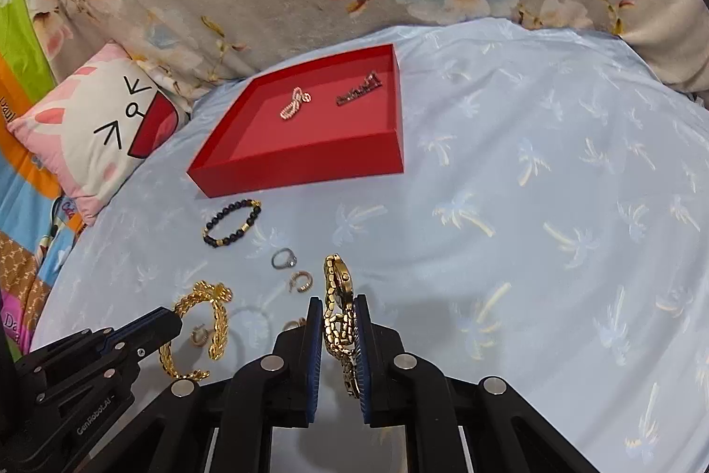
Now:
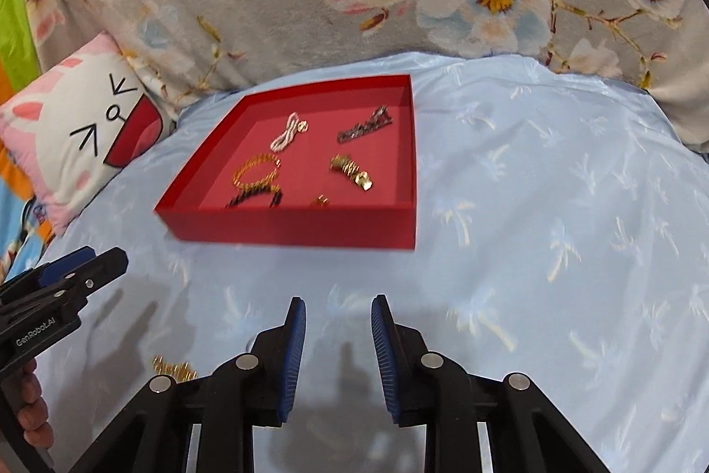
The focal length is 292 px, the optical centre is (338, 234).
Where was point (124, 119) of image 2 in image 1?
[142, 115]
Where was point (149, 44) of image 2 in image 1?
[158, 45]
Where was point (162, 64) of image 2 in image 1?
[172, 63]
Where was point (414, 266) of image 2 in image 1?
[404, 182]
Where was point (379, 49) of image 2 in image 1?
[366, 27]
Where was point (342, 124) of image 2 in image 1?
[339, 90]
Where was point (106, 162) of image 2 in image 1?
[130, 154]
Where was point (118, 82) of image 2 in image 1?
[133, 82]
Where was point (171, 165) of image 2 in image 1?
[193, 145]
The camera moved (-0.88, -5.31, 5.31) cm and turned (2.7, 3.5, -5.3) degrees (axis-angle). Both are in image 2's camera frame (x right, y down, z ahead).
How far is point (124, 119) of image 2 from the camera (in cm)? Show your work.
Same point in image 1: (142, 115)
Lens distortion: too large to triangulate
Estimated depth ~ 44.4 cm
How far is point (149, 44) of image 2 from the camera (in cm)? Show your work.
Same point in image 1: (158, 45)
Lens distortion: too large to triangulate
Estimated depth ~ 41.4 cm
